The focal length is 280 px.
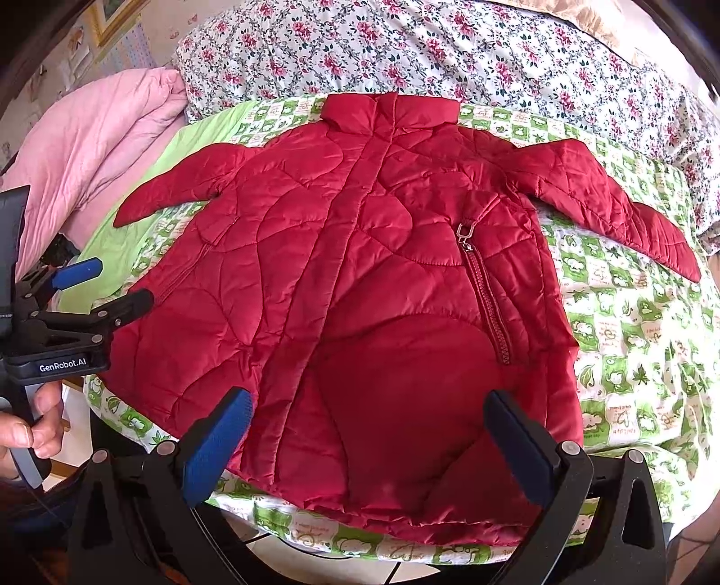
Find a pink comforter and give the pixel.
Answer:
(90, 131)

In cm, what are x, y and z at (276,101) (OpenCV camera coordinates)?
(-22.0, -51.6, 52.2)

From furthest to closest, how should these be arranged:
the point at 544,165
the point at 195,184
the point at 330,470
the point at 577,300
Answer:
the point at 195,184 → the point at 544,165 → the point at 577,300 → the point at 330,470

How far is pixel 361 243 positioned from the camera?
0.284m

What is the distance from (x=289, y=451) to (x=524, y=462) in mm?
178

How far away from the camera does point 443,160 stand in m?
0.369

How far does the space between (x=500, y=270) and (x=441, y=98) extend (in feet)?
1.320

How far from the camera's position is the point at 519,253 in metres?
0.246

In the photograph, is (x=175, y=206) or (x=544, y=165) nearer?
(x=544, y=165)

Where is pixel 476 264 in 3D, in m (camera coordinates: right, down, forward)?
(0.109, -0.042, 0.254)

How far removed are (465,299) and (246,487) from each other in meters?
0.260

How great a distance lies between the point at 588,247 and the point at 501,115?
0.349 metres

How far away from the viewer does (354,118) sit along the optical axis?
0.432m

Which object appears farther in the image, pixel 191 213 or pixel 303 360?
pixel 191 213

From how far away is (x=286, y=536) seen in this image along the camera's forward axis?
6.52 inches

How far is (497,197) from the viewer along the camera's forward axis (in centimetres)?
29.2

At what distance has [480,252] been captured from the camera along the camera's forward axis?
259mm

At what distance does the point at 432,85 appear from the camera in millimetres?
438
